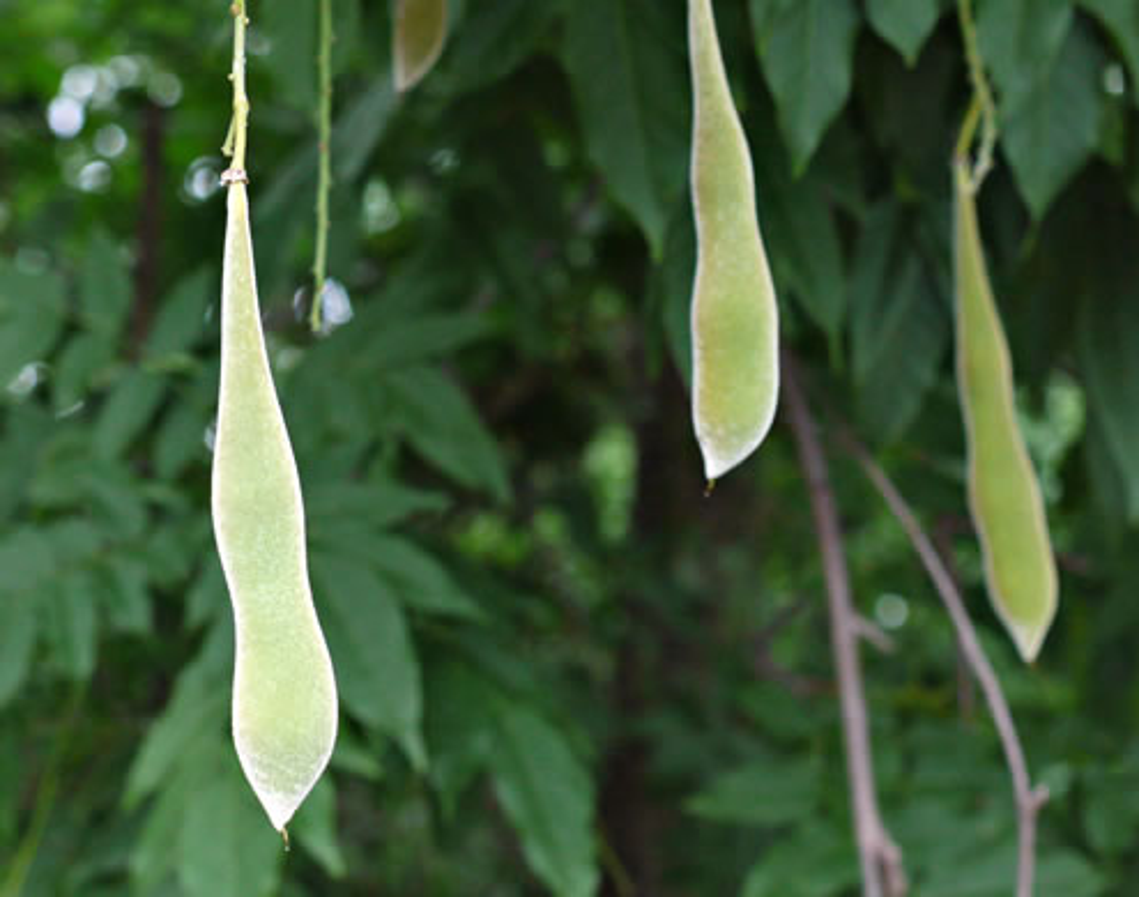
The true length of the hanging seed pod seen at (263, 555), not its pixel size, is 12.1 cm.
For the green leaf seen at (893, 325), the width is 2.8 cm.
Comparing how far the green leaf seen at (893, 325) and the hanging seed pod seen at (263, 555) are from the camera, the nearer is the hanging seed pod.
